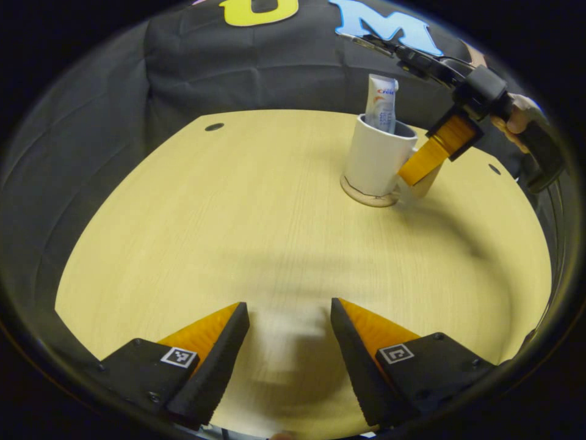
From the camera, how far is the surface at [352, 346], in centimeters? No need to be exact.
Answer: 8 cm
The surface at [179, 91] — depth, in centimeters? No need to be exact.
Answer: 58 cm
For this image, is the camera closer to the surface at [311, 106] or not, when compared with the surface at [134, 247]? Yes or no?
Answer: No
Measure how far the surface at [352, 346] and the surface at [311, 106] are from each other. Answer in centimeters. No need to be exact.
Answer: 75 cm
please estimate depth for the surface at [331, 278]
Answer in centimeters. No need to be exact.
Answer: 19 cm
